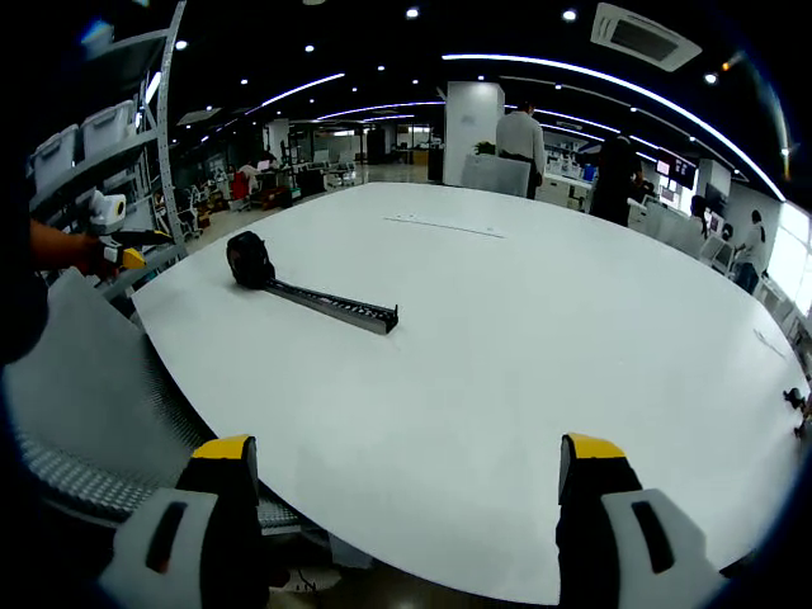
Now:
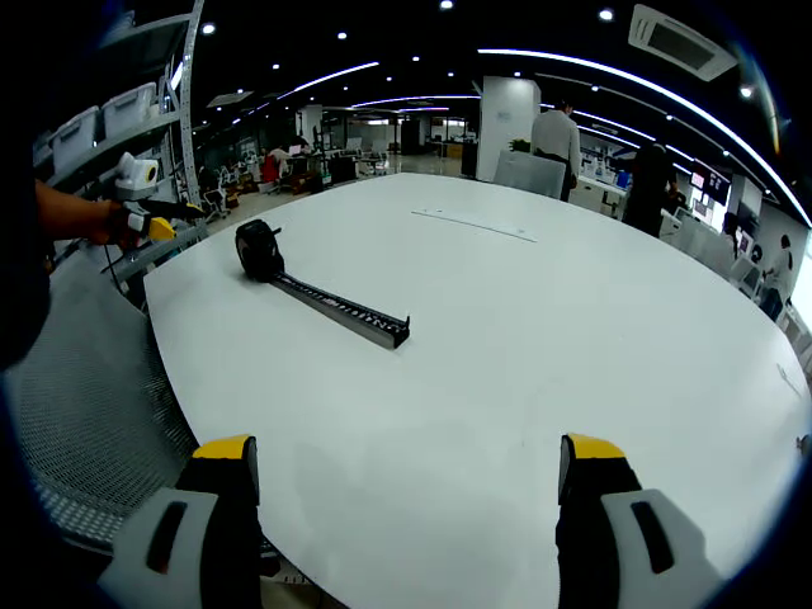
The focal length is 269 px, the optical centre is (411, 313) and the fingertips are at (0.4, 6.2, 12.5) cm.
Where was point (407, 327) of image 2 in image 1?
[396, 315]
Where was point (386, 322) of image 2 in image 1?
[377, 312]
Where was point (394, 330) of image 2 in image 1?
[385, 317]
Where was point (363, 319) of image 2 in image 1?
[356, 311]
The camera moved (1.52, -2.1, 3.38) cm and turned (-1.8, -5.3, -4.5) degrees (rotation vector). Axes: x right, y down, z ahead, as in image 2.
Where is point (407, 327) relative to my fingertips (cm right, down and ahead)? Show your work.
Same point in image 1: (396, 315)
Lens distortion: small
With the camera's turn undone = (396, 315) rotated by (1.8, 5.3, 4.5) degrees = (421, 306)
Disparity in y = 306 - 327 = -21 px
Pixels from centre = 306 - 313 = -7 px
Depth = (focal length * move down - pixels from centre * move ahead) / disparity = (269 * (-2.1) - (-7) * 3.38) / (-21) = (-564.9 - (-23.66)) / (-21) = -541.24 / (-21) = 25.8 cm
Right of the camera = (x - centre x) * depth / focal length = (407 - 411) * 25.8 / 269 = -0.4 cm
Down from the camera = (y - centre y) * depth / focal length = (327 - 313) * 25.8 / 269 = 1.3 cm
Offset = (right, down, depth) - fingertips = (-0.4, 1.3, 25.8) - (0.4, 6.2, 12.5) = (-0.8, -4.9, 13.3) cm
Would closing now pinch that exact spot? no
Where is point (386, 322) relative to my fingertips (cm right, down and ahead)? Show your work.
Same point in image 1: (377, 312)
Lens distortion: small
With the camera's turn undone = (377, 312) rotated by (1.8, 5.3, 4.5) degrees = (403, 302)
Disparity in y = 302 - 322 = -20 px
Pixels from centre = 302 - 313 = -11 px
Depth = (focal length * move down - pixels from centre * move ahead) / disparity = (269 * (-2.1) - (-11) * 3.38) / (-20) = (-564.9 - (-37.18)) / (-20) = -527.72 / (-20) = 26.4 cm
Right of the camera = (x - centre x) * depth / focal length = (386 - 411) * 26.4 / 269 = -2.5 cm
Down from the camera = (y - centre y) * depth / focal length = (322 - 313) * 26.4 / 269 = 0.9 cm
Offset = (right, down, depth) - fingertips = (-2.5, 0.9, 26.4) - (0.4, 6.2, 12.5) = (-2.9, -5.3, 13.9) cm
Would closing now pinch that exact spot? no
